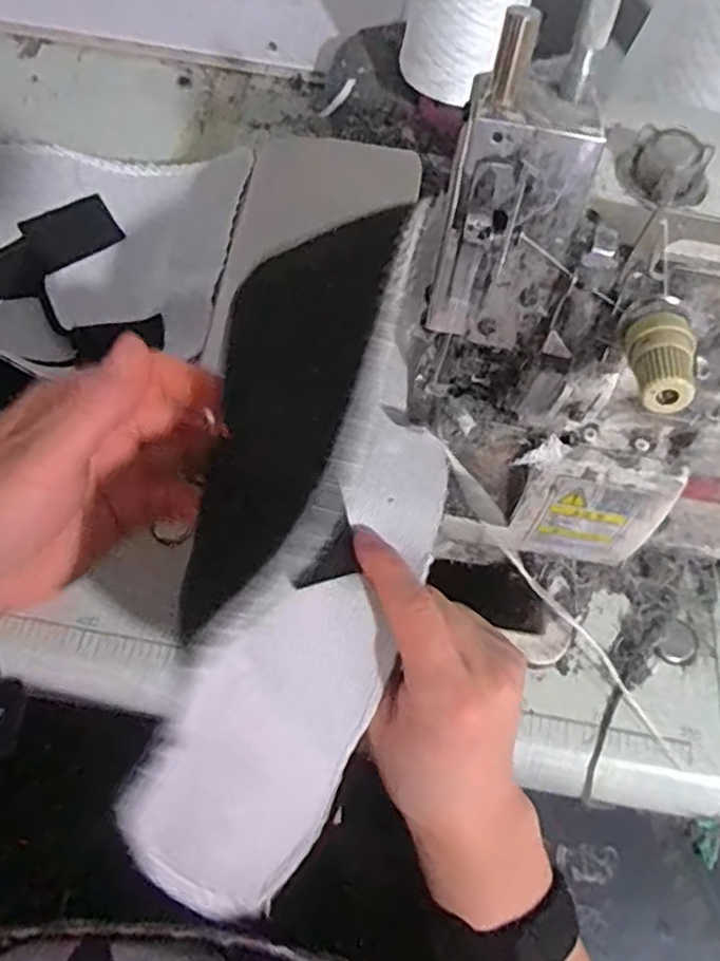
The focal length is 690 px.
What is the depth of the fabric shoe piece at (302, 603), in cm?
28.7
